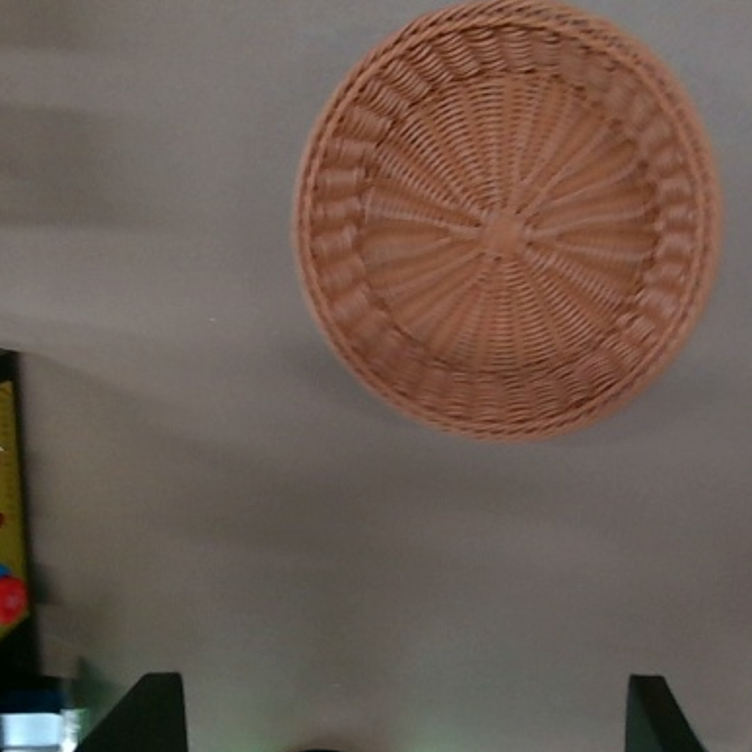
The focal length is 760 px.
(1) Determine whether the basket at (x=508, y=210) must move left or right to become horizontally centred in the image.
Solution: left
(2) Quick check: is the basket at (x=508, y=210) too wide for fingers that open to 45 cm?
Solution: nope
